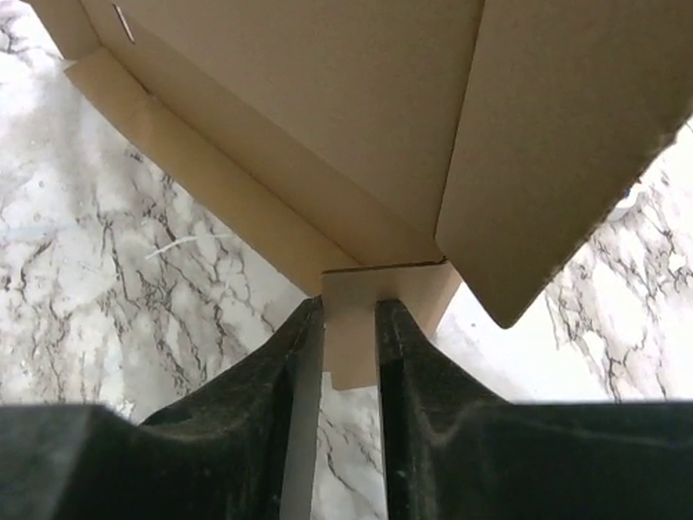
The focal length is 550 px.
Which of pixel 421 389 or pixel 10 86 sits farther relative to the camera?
pixel 10 86

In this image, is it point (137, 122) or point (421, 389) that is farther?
point (137, 122)

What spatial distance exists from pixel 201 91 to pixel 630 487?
0.229 meters

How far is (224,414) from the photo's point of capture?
0.075m

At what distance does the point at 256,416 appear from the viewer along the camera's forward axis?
7.3cm

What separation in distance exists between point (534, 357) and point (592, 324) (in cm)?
3.7

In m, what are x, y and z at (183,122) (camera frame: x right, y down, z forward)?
(-0.083, -0.070, 0.278)

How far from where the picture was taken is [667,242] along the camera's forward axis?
288mm

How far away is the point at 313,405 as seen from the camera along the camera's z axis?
0.121 metres

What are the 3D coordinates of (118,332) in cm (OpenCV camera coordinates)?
(-10.1, 3.2, 24.8)

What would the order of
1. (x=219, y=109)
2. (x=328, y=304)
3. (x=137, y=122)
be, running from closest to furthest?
(x=328, y=304), (x=219, y=109), (x=137, y=122)

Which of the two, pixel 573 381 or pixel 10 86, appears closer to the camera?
pixel 573 381

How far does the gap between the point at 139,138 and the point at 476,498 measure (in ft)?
0.908

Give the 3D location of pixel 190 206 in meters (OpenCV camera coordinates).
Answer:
(-0.079, -0.027, 0.278)

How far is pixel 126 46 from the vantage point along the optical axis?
26.2cm

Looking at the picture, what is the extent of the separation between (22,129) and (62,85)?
0.034 m

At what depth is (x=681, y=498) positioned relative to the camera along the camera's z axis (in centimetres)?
3.0

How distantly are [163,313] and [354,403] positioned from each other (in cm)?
9.6

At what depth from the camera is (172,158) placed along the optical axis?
27.2cm

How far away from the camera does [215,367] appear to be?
0.244 m

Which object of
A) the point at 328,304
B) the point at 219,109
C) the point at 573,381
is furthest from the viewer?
the point at 573,381

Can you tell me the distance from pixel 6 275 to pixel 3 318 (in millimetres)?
21

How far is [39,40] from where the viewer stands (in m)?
0.319
